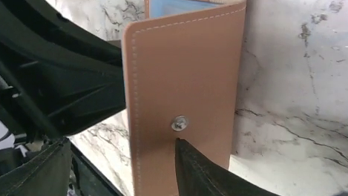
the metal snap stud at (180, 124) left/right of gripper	right
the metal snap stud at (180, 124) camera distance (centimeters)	14
